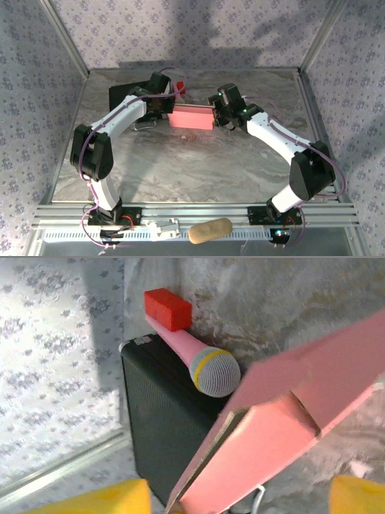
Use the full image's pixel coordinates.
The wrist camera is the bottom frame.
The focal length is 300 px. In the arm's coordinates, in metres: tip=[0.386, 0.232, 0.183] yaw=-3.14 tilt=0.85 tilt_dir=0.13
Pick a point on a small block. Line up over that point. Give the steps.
Small block: at (167, 309)
Where the gripper would land: (304, 442)
Gap right in the picture ≈ -0.257 m
Gap up in the picture ≈ -0.025 m (measured in the arm's xy plane; from this camera angle, the point appears above the landing spot)
Picture right, in the arm's axes = (cos(yaw), sin(yaw)) = (cos(-3.14), sin(-3.14)) = (-1.000, -0.002)
Picture up, in the arm's axes = (-sin(yaw), cos(yaw)) = (0.002, -1.000)
Move = gap right · picture right + gap up · picture up = -0.257 · (-1.000, -0.002) + (-0.025) · (0.002, -1.000) = (0.257, 0.026) m
Target = tip + move = (0.386, 0.232) + (0.257, 0.026) = (0.643, 0.258) m
Distance to move = √(0.257² + 0.026²) = 0.258 m
Already lined up (within 0.02 m)? 0.258 ≥ 0.02, so no
